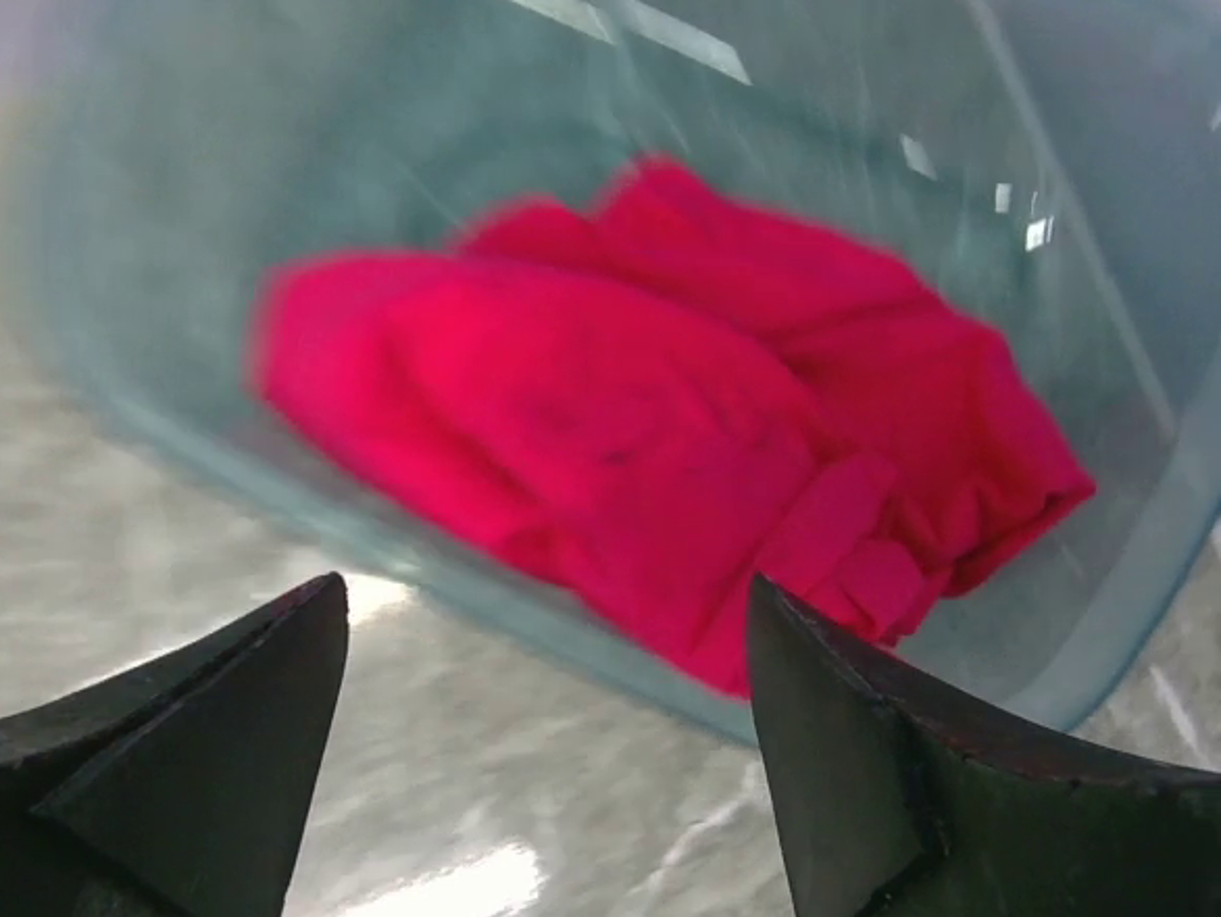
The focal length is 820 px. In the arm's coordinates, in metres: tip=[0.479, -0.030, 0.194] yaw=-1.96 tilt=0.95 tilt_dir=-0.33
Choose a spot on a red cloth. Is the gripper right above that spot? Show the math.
Red cloth: pixel (676, 394)
Going straight down, the gripper lands at: (581, 581)
Gap right in the picture ≈ 0.028 m
Gap up in the picture ≈ 0.054 m
Picture right, in the arm's axes = (cos(yaw), sin(yaw)) = (cos(-1.96), sin(-1.96)) = (-0.379, -0.925)
Picture up, in the arm's axes = (-sin(yaw), cos(yaw)) = (0.925, -0.379)
Move = gap right * picture right + gap up * picture up = 0.028 * (-0.379, -0.925) + 0.054 * (0.925, -0.379) = (0.039, -0.046) m
New position = tip + move = (0.479, -0.030) + (0.039, -0.046) = (0.518, -0.076) m
Distance to move = sqrt(0.039^2 + (-0.046)^2) = 0.060 m
Lined up (within 0.02 m)? 0.060 >= 0.02, so no
